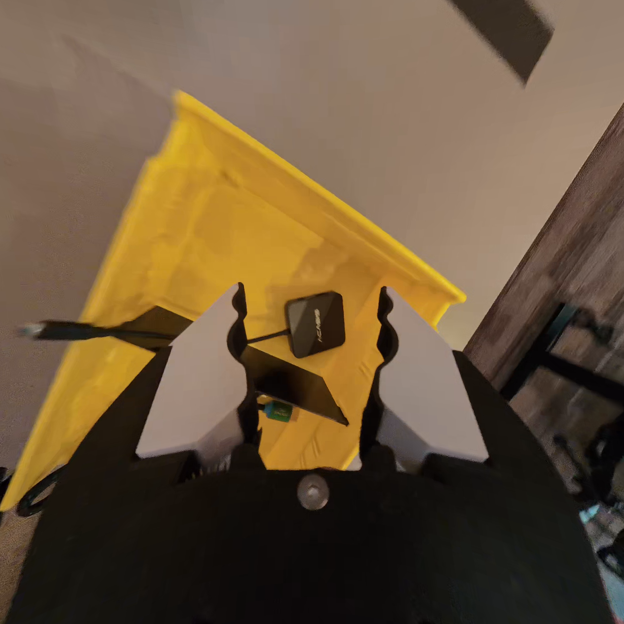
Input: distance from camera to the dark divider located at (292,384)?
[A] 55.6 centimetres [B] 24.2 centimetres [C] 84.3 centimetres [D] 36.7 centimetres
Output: B
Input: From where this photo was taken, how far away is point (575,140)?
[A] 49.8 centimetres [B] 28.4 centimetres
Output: B
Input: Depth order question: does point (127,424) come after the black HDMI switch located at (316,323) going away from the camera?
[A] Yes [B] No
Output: B
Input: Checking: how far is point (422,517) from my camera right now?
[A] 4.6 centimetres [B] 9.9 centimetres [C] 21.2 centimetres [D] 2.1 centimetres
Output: A
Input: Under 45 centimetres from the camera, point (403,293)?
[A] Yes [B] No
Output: A
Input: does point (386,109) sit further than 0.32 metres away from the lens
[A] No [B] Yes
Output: A
